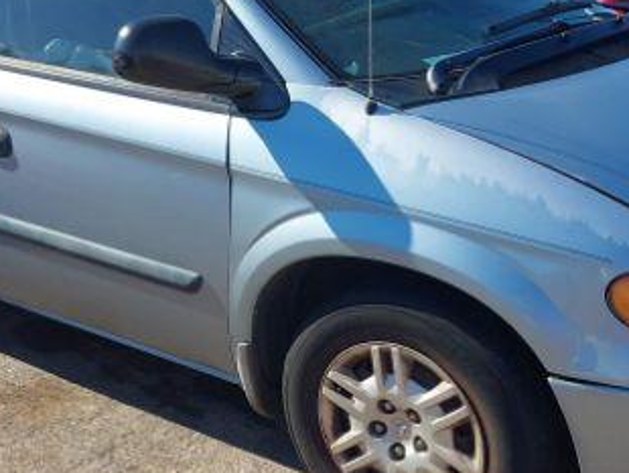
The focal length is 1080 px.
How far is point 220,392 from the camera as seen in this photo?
3.72 metres

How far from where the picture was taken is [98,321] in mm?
3371

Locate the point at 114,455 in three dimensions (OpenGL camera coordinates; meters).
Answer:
(-0.62, -0.68, -3.35)

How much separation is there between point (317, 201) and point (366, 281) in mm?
242

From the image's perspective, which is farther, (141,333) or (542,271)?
(141,333)

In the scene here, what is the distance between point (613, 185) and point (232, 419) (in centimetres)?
164

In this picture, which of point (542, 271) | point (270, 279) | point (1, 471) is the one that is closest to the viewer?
point (542, 271)

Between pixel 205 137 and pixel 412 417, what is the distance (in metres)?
0.89

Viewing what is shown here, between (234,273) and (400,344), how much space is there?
52 centimetres

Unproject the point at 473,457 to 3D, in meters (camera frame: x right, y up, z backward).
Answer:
(0.38, -0.53, -2.60)

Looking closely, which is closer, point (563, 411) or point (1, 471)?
point (563, 411)

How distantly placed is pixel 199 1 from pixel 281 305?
86 cm

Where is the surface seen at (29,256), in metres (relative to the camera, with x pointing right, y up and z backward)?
(-0.90, -0.06, -3.38)

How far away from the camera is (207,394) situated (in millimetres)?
3697

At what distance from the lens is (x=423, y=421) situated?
8.68ft

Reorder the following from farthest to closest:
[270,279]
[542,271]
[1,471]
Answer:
[1,471] > [270,279] > [542,271]

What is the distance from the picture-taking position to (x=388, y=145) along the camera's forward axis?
2.58m

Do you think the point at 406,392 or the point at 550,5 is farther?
the point at 550,5

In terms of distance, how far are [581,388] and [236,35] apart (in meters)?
1.26

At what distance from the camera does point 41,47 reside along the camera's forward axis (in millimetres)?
3228

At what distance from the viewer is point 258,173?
272 cm

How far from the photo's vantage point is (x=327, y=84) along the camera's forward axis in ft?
8.91

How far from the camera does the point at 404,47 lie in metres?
2.91
